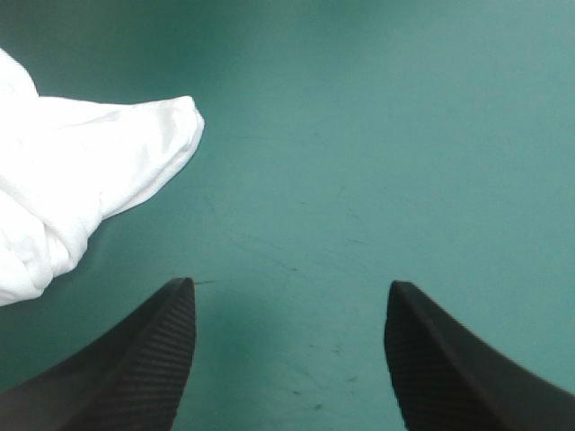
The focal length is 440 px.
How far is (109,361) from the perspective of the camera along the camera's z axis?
78 millimetres

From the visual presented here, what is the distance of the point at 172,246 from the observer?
0.350 m

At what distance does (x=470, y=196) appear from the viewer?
39.6cm

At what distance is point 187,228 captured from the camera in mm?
355

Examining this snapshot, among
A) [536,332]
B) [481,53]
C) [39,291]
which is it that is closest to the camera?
[39,291]

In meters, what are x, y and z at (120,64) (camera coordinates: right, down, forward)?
(-0.145, -0.114, 0.390)

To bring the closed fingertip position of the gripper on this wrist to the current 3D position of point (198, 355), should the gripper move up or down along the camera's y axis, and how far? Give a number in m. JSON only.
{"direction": "down", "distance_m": 0.088}

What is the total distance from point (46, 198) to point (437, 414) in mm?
309

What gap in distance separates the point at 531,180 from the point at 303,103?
0.719 feet

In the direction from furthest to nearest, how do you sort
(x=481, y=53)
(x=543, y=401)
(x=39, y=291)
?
1. (x=481, y=53)
2. (x=39, y=291)
3. (x=543, y=401)

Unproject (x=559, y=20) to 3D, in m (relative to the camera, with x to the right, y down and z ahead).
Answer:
(0.283, -0.181, 0.465)

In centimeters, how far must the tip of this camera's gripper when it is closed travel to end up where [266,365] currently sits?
23.5

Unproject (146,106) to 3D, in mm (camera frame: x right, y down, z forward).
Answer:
(-117, -74, 372)

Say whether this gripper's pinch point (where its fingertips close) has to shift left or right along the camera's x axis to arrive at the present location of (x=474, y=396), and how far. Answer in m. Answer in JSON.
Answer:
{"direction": "right", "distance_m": 0.028}

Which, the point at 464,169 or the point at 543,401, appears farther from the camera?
the point at 464,169

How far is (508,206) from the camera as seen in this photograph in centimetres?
39.7

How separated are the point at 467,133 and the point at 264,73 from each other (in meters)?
0.195

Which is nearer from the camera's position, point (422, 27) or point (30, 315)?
point (30, 315)

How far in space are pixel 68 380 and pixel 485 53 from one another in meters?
0.467

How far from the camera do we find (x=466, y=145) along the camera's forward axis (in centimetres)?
41.0

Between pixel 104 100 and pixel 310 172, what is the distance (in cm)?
18.5

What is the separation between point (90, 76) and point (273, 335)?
26.5 centimetres

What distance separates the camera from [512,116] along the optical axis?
0.425 meters

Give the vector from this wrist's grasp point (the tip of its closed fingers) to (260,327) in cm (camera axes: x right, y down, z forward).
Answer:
(-2.1, 7.0, 22.0)

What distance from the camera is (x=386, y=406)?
0.339 meters

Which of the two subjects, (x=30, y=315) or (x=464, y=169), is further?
(x=464, y=169)

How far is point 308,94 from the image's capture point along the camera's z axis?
0.404 meters
